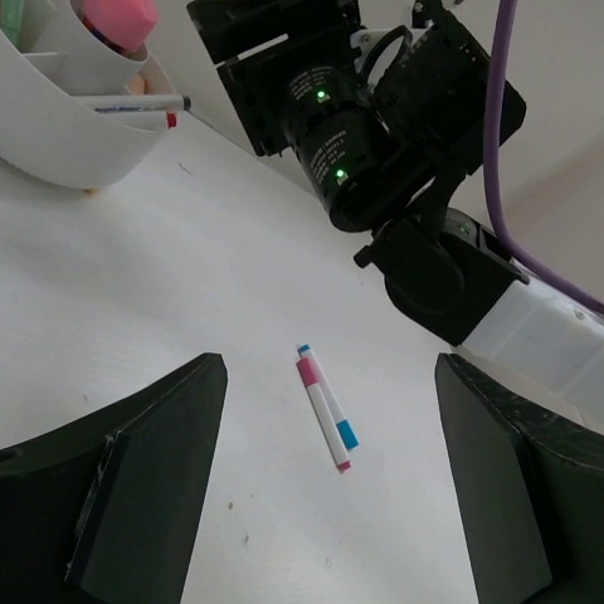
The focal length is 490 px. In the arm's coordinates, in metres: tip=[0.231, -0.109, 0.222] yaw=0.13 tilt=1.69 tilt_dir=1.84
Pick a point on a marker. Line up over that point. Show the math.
Marker: pixel (310, 376)
Spot straight below the gripper: (10, 567)
Error right in the picture ≈ 0.186 m
Error up in the picture ≈ 0.247 m
Picture right, in the arm's axes = (cos(yaw), sin(yaw)) = (cos(0.13), sin(0.13)) = (0.992, 0.130)
Picture up, in the arm's axes = (-sin(yaw), cos(yaw)) = (-0.130, 0.992)
Move = error right * picture right + error up * picture up = 0.186 * (0.992, 0.130) + 0.247 * (-0.130, 0.992) = (0.152, 0.269) m
Target = tip + move = (0.231, -0.109) + (0.152, 0.269) = (0.383, 0.160) m
Length of the move = sqrt(0.152^2 + 0.269^2) = 0.309 m
Lined up already (within 0.02 m)? 0.309 >= 0.02, so no
